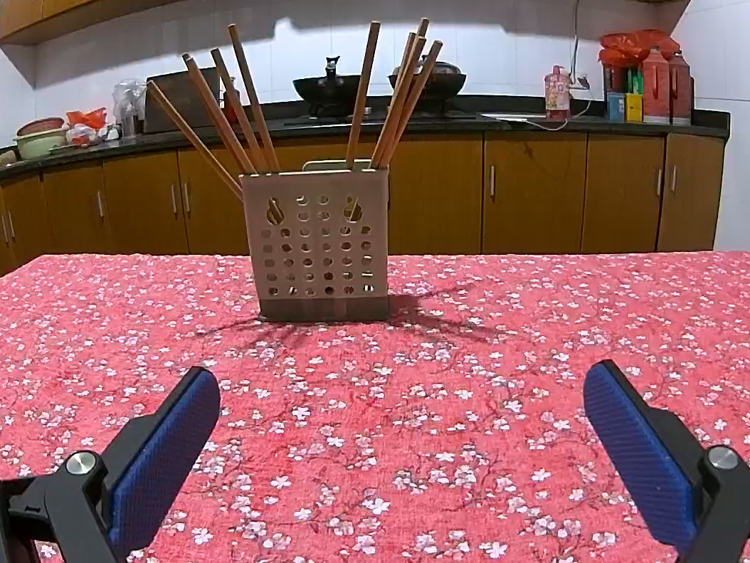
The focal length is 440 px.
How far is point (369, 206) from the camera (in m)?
0.378
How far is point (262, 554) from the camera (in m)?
0.166
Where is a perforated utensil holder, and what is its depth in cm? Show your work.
Location: (318, 226)
Edges: (249, 246), (386, 244)
Span in the image = √((386 - 249)² + (246 - 244)²) = 137 px
Actual span ≈ 12.6 cm
Depth = focal length × actual span / span in the image = 440 × 12.6 / 137 = 40.5 cm
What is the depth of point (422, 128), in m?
1.495
